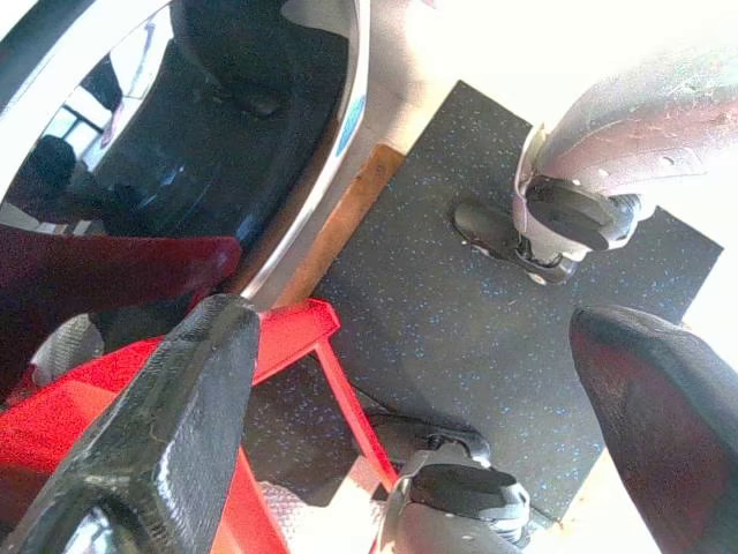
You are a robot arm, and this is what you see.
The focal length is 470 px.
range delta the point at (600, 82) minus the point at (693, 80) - 2.9 inches
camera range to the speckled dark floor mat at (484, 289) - 27.0 inches
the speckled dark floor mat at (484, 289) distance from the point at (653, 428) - 24.5 inches
